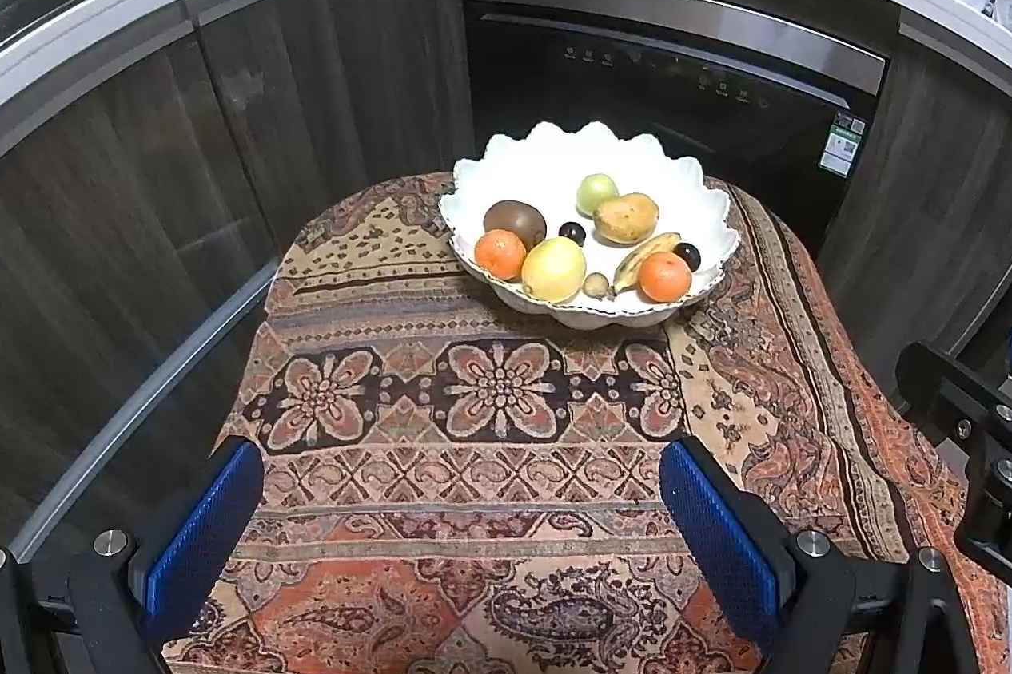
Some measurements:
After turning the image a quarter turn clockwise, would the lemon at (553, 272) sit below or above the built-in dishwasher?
Above.
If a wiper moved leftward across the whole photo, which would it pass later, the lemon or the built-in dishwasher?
The lemon.
